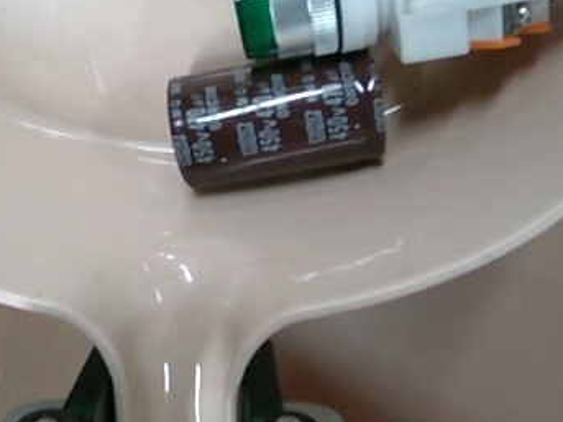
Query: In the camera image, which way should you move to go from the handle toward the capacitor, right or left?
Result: right
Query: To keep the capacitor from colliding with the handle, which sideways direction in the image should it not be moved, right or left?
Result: left
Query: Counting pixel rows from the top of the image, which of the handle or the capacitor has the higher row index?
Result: the handle
